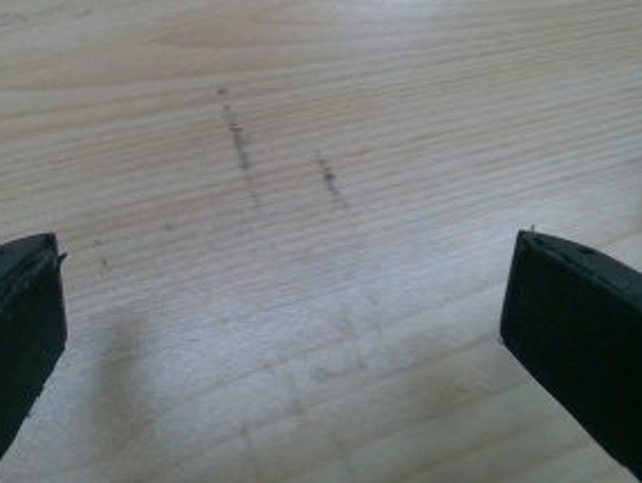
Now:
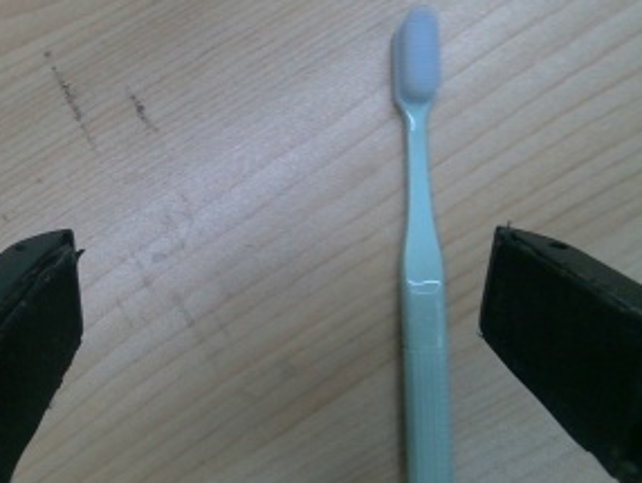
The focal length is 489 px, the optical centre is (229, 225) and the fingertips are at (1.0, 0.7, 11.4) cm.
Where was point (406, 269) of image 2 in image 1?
out of view
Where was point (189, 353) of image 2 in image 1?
out of view
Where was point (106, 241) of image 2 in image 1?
[246, 331]
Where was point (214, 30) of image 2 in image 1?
[434, 118]
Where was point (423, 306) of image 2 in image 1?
out of view
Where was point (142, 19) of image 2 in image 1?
[347, 86]
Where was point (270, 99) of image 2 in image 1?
[501, 208]
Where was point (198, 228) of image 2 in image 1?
[389, 346]
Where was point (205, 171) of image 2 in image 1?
[407, 273]
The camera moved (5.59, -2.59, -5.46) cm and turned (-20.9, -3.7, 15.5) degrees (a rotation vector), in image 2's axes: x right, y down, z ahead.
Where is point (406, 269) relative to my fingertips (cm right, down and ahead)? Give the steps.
Same point in image 1: out of view, so can't triangulate
Depth ≈ 15.0 cm
Right of the camera = (x - centre x) × depth / focal length = (406 - 229) × 15.0 / 489 = 5.4 cm
Down from the camera = (y - centre y) × depth / focal length = (269 - 225) × 15.0 / 489 = 1.3 cm
Offset = (right, down, depth) - fingertips = (5.4, 1.3, 15.0) - (1.0, 0.7, 11.4) = (4.4, 0.6, 3.6) cm
Would the fingertips close on that exact spot? no
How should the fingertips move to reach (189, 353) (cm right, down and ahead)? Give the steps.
Same point in image 1: out of view, so can't triangulate
Depth ≈ 16.6 cm
Right of the camera = (x - centre x) × depth / focal length = (189 - 229) × 16.6 / 489 = -1.4 cm
Down from the camera = (y - centre y) × depth / focal length = (353 - 225) × 16.6 / 489 = 4.3 cm
Offset = (right, down, depth) - fingertips = (-1.4, 4.3, 16.6) - (1.0, 0.7, 11.4) = (-2.4, 3.6, 5.2) cm
Would the fingertips close on that exact spot? no
